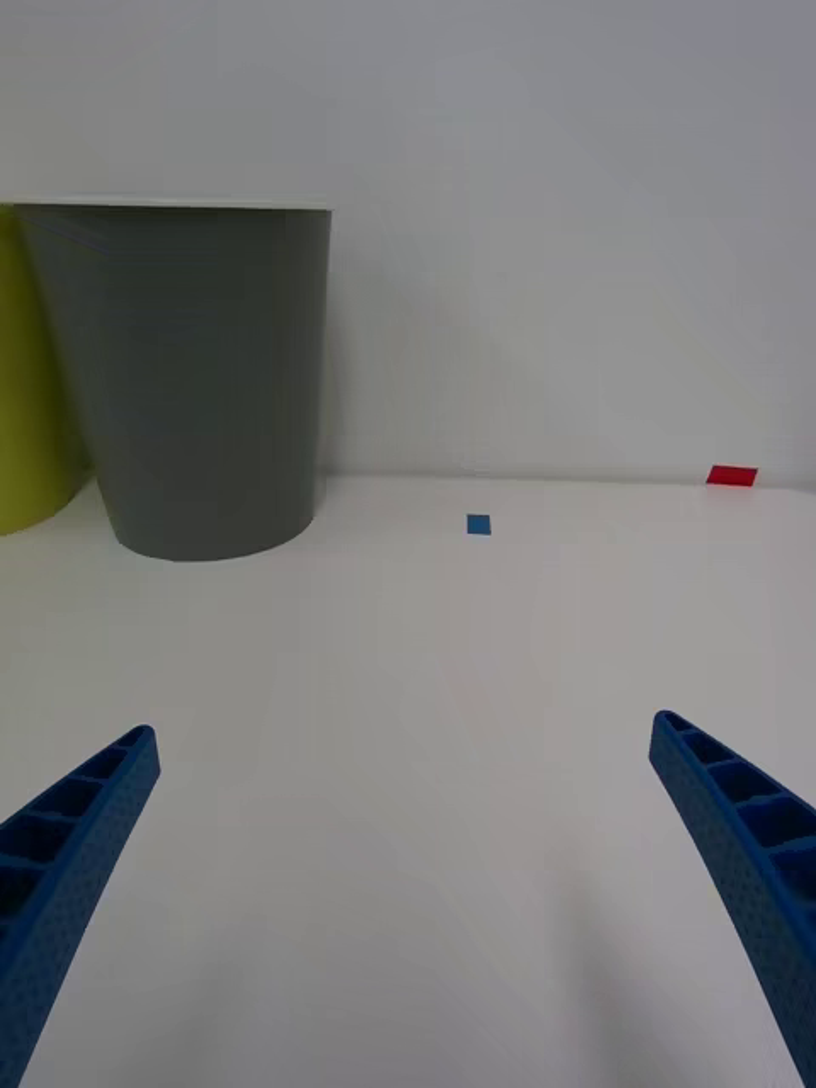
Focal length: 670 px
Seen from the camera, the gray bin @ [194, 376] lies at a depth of 0.409 meters.
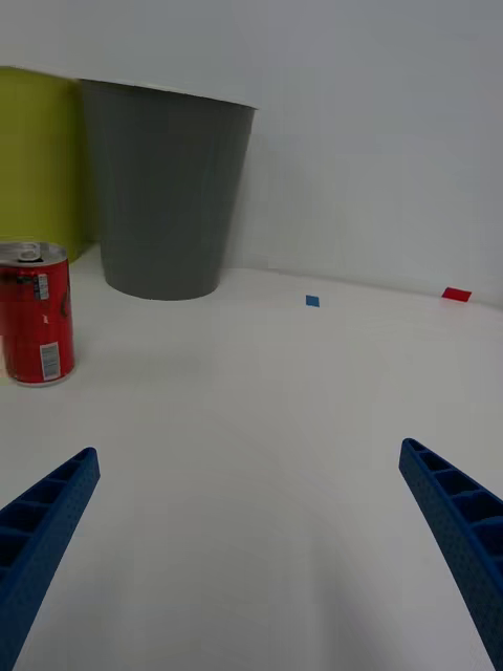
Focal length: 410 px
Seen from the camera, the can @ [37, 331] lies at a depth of 0.302 meters.
